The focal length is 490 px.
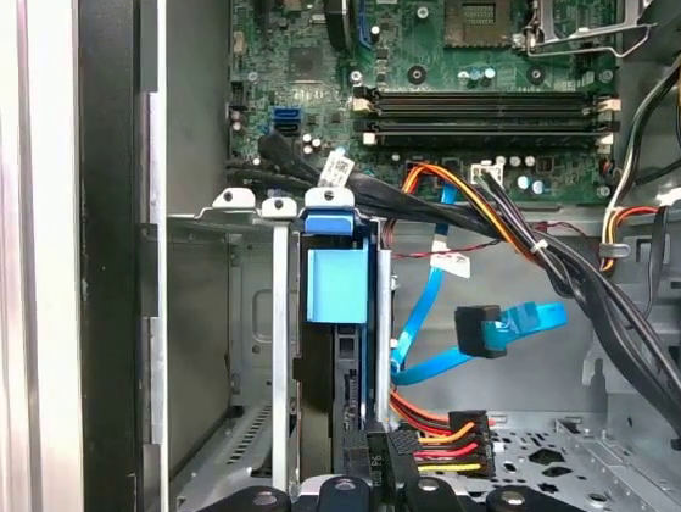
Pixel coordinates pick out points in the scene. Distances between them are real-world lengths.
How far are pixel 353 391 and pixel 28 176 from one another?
0.30 metres

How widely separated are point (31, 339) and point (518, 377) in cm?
34.6

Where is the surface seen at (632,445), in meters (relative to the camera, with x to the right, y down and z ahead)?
(0.173, 0.112, 0.278)

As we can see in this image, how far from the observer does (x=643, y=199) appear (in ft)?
1.01

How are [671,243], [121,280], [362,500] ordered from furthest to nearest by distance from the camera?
[671,243]
[121,280]
[362,500]

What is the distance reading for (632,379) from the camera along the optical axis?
0.20m

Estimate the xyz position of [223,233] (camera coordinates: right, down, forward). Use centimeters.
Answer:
(-7.3, -1.4, 30.5)

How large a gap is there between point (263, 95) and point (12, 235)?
21.0cm

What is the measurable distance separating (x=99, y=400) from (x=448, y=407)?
0.769ft

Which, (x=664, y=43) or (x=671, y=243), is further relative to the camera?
(x=664, y=43)

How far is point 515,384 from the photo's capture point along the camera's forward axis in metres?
0.32

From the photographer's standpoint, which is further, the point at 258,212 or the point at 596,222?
the point at 596,222

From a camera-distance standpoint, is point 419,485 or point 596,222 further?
point 596,222

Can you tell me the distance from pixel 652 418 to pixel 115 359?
0.27m

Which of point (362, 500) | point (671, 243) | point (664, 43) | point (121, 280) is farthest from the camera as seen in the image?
point (664, 43)

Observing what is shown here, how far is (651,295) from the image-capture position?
23.3cm

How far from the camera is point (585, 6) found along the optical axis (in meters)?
0.30

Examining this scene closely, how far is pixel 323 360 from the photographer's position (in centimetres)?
17.7

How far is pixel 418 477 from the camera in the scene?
0.384ft

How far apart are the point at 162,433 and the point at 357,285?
0.09m

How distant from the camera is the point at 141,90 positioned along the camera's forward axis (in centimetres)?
16.3

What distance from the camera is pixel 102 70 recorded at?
159 millimetres

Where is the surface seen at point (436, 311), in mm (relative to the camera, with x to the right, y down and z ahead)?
(65, 38, 326)
